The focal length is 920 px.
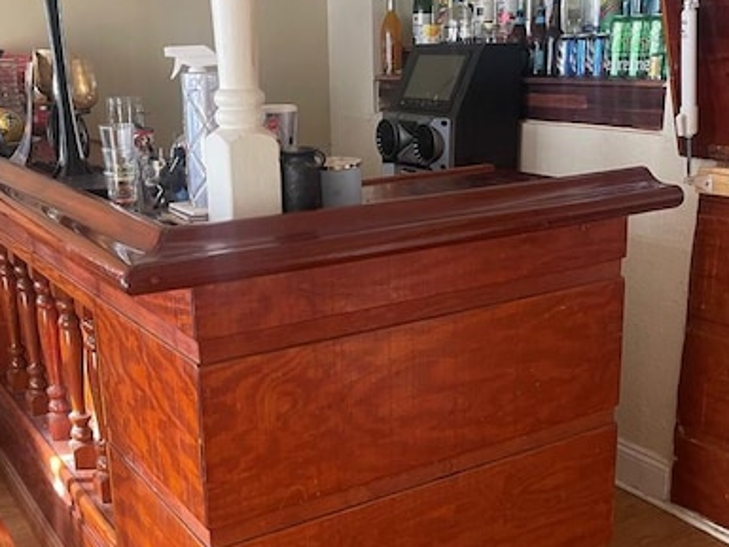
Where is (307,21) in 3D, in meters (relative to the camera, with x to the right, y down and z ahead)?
(-0.22, -0.95, 3.52)

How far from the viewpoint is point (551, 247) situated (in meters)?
1.59

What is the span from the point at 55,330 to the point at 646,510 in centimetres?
157

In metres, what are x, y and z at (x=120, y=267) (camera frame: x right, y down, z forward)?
(-0.31, -0.01, 1.16)

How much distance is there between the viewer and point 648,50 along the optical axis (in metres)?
2.38

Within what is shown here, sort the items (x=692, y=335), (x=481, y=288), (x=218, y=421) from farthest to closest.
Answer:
(x=692, y=335)
(x=481, y=288)
(x=218, y=421)

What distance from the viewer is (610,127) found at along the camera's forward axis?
97.5 inches

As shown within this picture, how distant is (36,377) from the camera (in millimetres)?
2314

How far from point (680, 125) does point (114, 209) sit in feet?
4.56

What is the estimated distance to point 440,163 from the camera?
2.70 meters

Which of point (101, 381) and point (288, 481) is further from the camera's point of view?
point (101, 381)

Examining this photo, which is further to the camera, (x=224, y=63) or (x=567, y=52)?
(x=567, y=52)

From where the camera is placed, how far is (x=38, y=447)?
2.22m

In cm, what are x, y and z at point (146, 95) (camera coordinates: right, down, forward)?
(-77, -62, 326)

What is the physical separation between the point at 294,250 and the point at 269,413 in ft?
0.83

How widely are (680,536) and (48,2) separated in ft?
6.60

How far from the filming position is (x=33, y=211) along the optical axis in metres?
1.54

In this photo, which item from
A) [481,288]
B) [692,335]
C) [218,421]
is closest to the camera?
[218,421]

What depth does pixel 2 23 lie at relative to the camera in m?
2.94

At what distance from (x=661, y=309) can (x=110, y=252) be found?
5.30ft

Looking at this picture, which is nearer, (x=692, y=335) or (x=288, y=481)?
(x=288, y=481)

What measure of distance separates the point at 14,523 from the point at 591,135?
6.08 feet

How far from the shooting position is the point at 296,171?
1.40 m
